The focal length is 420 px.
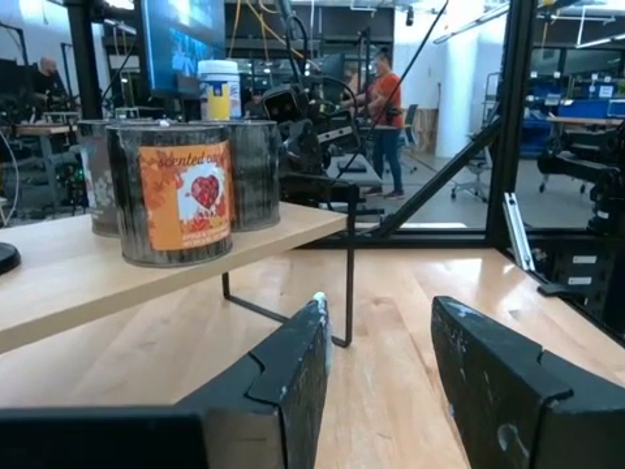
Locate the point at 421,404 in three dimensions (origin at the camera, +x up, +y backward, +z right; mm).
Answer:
(-153, -371, 98)

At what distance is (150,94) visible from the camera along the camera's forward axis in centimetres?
100.3

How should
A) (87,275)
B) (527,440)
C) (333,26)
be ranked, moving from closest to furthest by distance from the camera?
(527,440) → (87,275) → (333,26)

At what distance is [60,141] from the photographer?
3850mm

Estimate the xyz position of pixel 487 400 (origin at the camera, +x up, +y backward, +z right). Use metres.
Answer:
(-0.030, -0.073, 0.031)

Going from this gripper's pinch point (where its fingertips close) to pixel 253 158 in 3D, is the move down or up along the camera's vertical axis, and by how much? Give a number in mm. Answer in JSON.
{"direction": "up", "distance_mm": 83}

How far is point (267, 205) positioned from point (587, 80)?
5.337m

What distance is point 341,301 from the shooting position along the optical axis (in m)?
0.573

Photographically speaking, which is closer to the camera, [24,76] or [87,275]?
[87,275]

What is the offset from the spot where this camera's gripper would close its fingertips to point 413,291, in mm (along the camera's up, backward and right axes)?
(-62, -495, 130)

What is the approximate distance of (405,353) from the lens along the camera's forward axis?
1.477 feet

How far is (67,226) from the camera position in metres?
0.390

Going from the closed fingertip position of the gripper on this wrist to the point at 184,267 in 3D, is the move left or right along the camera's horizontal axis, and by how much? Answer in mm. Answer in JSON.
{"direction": "left", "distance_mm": 103}

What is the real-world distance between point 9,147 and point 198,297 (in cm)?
420.0

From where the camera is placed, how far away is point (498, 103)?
2.398 ft

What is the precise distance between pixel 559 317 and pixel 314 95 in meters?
0.462

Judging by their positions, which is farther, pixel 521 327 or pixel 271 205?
pixel 521 327

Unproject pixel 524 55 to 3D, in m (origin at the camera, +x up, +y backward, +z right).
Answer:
(0.305, -0.695, 0.360)

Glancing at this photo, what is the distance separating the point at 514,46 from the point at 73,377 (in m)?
0.787

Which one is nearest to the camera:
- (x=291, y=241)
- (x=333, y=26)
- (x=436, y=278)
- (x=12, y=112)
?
(x=291, y=241)

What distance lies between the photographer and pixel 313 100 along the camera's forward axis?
0.617m

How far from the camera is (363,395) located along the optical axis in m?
0.387

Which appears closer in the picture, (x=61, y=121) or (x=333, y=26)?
(x=61, y=121)

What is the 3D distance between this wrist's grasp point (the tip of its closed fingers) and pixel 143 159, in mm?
213

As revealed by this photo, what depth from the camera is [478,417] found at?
0.254ft

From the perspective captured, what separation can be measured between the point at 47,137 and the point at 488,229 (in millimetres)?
4038

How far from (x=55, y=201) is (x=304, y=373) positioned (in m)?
4.322
